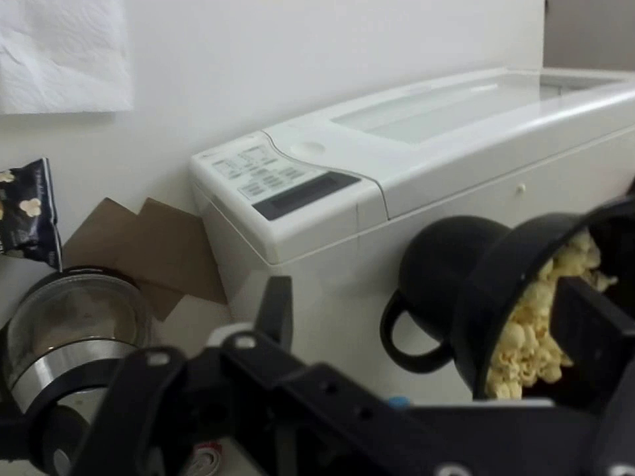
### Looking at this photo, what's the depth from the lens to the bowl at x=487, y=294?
Its depth is about 26.1 centimeters.

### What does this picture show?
A black robot gripper is in front of a white microwave turned on its side in the view, with a black mug, a dark container of popcorn, a glass and metal vessel and a dark packet around it.

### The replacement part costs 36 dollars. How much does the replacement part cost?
It costs 36 dollars.

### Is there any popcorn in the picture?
Yes, there is popcorn inside a dark container.

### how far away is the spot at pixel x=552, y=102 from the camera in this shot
48.5 centimeters.

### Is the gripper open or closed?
The gripper is open.

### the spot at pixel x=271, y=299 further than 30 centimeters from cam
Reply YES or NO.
NO

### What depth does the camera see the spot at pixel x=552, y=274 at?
It's about 30.6 centimeters away.

